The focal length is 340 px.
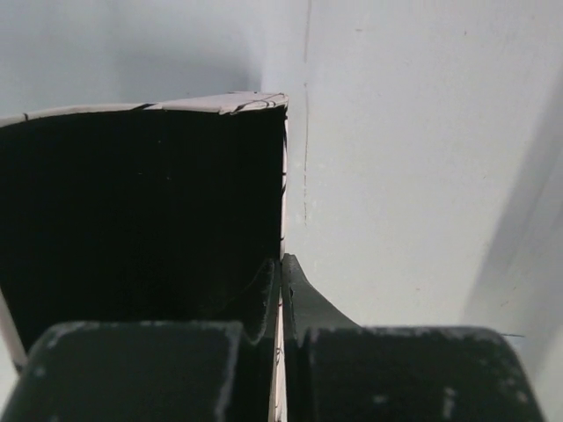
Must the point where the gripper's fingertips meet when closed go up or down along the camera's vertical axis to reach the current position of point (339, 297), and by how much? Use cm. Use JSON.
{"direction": "down", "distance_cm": 2.9}

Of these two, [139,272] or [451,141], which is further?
[451,141]

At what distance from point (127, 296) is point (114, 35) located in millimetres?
108

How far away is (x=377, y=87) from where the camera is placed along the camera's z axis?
0.157m

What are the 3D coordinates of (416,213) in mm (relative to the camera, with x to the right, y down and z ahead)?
(75, -2, 193)

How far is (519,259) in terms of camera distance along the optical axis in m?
0.238

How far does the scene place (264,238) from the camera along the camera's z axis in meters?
0.168

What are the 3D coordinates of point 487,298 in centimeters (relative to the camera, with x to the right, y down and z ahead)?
(14.6, 5.9, 24.3)

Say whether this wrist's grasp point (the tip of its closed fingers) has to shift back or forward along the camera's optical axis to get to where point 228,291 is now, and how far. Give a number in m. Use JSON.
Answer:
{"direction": "forward", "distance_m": 0.022}

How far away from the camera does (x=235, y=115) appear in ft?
0.469

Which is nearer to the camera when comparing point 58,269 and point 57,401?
point 57,401

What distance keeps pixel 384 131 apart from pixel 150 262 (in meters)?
0.126

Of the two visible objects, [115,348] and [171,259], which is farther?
[171,259]

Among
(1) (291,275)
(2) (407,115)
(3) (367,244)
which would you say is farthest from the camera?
(3) (367,244)

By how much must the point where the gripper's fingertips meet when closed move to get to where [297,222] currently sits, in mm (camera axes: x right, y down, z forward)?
(9, -14, 22)

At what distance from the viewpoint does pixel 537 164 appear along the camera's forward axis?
20.8 cm

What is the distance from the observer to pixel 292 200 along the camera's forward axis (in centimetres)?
16.6

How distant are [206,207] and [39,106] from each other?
0.071 metres

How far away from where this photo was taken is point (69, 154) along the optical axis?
0.130m

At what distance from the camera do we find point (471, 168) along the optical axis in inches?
7.61

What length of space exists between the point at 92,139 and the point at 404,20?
0.139 metres

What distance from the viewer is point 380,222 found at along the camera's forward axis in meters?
0.188

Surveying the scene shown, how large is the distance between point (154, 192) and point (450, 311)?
20.7 centimetres

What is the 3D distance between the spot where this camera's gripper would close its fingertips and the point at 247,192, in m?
0.032

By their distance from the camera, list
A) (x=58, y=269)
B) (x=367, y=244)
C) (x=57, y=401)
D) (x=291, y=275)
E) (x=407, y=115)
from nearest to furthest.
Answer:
(x=57, y=401) < (x=291, y=275) < (x=58, y=269) < (x=407, y=115) < (x=367, y=244)

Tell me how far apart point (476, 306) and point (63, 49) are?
27.5cm

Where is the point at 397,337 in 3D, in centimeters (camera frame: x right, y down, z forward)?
(1.1, 1.2, 3.4)
